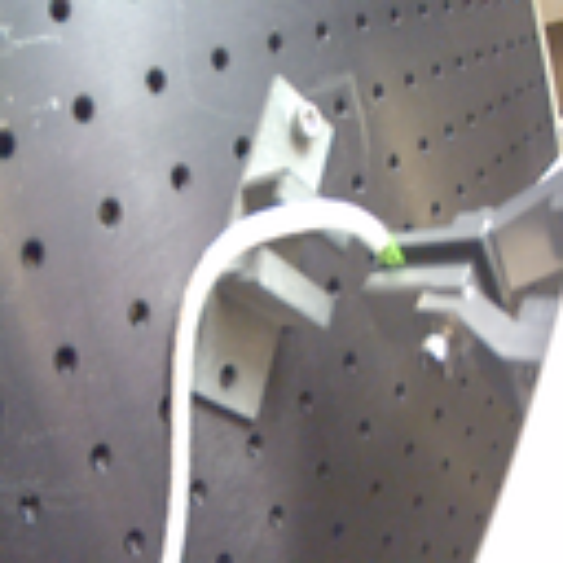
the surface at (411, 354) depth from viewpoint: 0.217 m
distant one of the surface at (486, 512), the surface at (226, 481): the surface at (486, 512)
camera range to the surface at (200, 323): 0.150 m
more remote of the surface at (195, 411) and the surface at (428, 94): the surface at (428, 94)
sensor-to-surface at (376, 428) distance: 0.203 m
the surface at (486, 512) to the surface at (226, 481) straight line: 0.199 m
